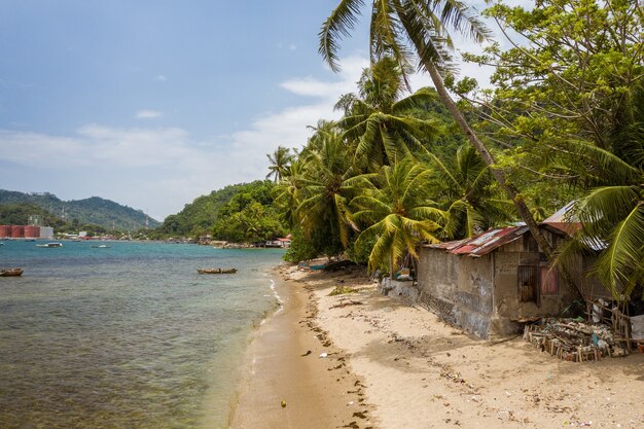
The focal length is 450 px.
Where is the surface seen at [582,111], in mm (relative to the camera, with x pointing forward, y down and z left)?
(11531, -2629, -6665)

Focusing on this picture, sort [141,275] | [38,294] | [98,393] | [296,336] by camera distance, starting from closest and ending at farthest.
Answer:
1. [98,393]
2. [296,336]
3. [38,294]
4. [141,275]

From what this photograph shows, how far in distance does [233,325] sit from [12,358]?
8.09 meters

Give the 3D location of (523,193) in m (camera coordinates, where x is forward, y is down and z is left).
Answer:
(11.48, -0.52, -5.12)

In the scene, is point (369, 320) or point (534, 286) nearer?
point (534, 286)

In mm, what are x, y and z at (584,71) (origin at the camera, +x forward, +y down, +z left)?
(10133, -3211, -5903)

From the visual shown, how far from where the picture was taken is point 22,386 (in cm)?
1255

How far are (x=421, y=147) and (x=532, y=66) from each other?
15.7 meters

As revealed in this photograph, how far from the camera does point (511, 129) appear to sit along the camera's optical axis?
11922 millimetres

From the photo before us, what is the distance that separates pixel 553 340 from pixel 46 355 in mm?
16138

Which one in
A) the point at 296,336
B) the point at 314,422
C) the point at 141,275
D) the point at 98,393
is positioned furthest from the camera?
the point at 141,275

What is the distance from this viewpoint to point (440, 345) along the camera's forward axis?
12.8 metres

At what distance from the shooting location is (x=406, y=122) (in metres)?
26.7

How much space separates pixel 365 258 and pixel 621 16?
1960 centimetres

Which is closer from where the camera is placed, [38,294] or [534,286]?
[534,286]

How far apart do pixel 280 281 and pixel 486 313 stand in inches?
1023

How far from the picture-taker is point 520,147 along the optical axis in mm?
11258

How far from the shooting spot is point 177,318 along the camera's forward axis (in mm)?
22281

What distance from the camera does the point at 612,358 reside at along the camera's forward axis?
9758mm

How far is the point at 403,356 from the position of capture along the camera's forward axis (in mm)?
12320

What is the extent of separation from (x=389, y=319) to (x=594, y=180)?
867 centimetres

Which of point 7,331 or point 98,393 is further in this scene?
point 7,331

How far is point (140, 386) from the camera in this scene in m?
12.4
